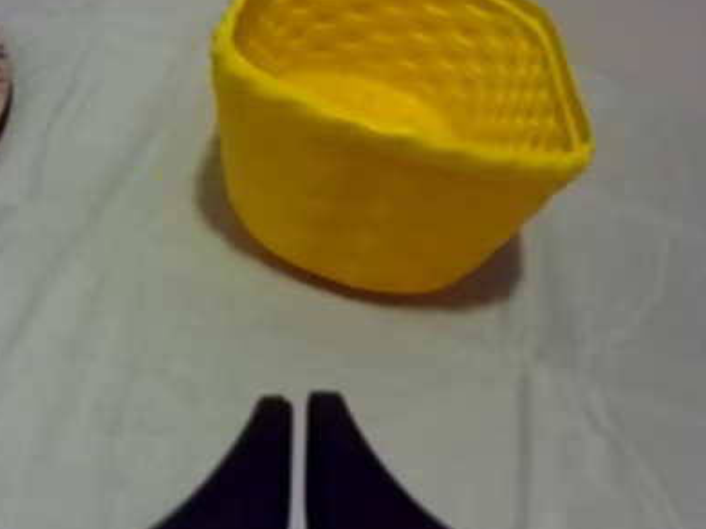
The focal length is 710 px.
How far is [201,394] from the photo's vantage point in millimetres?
288

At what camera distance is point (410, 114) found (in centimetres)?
46.9

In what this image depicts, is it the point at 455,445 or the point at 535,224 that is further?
the point at 535,224

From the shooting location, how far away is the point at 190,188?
14.54 inches

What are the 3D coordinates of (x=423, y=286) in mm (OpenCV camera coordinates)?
(35, 11, 350)

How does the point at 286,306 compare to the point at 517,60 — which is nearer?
the point at 286,306

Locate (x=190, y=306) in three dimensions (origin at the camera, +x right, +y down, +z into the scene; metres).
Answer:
(-0.075, 0.019, 0.318)

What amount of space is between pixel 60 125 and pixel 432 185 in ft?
0.740

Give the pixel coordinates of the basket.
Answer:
(398,111)

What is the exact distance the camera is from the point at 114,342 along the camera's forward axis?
29.3cm

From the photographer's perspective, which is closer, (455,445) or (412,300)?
(455,445)

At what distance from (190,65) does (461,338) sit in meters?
0.254

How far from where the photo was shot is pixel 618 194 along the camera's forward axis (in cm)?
48.4

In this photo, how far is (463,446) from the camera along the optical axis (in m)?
0.307

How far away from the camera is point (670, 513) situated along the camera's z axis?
312mm

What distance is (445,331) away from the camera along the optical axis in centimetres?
35.1

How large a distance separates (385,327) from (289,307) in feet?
0.156

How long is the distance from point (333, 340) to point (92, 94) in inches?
8.58
